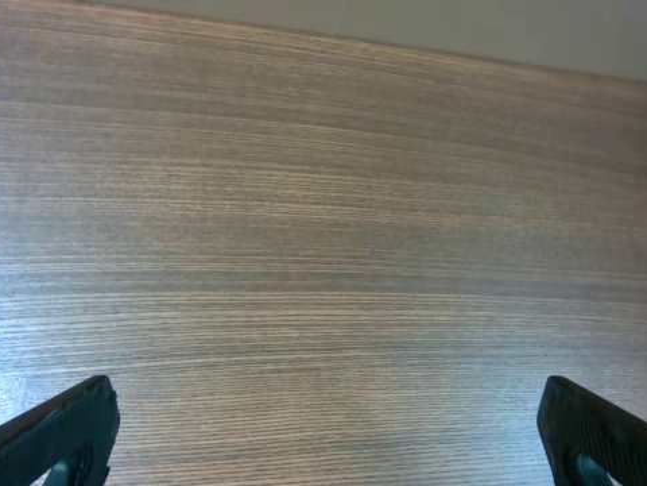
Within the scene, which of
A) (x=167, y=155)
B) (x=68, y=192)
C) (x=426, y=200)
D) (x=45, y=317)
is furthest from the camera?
(x=426, y=200)

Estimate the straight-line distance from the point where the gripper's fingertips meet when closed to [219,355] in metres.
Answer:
0.195

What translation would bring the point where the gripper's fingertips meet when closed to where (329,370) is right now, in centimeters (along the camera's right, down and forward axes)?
(0.3, 4.9, 19.0)

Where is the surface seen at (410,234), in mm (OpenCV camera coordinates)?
(67, -7, 333)

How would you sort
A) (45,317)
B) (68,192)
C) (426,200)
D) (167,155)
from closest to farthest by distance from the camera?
(45,317) → (68,192) → (167,155) → (426,200)

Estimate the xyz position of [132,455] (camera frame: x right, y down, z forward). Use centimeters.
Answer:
(-10.7, 12.0, 24.7)

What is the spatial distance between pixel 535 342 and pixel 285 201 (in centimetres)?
21.4

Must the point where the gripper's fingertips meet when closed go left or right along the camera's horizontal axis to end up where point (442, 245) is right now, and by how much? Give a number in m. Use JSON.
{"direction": "right", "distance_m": 0.091}

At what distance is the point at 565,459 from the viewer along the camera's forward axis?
8.4cm

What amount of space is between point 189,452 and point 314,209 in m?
0.177

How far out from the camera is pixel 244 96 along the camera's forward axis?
0.348 metres

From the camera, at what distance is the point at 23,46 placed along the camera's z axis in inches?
12.78

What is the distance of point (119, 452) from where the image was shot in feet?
0.806

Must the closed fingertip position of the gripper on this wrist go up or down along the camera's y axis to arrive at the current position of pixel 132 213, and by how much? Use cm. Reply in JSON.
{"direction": "up", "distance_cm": 5.3}

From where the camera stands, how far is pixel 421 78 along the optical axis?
39.2 centimetres

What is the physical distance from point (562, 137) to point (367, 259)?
9.40 inches

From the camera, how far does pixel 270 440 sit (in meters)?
0.263

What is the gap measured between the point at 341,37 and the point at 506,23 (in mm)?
145

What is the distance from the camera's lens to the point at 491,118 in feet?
1.288

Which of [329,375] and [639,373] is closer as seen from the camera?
[329,375]

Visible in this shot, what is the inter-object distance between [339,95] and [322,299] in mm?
176

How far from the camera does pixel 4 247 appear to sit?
0.273 meters

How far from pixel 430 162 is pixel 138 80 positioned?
0.238 metres

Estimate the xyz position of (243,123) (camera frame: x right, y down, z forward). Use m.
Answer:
(-0.062, -0.092, 0.339)

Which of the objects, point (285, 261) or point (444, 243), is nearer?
point (285, 261)

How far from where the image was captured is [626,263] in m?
0.366

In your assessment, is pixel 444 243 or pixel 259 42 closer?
pixel 444 243
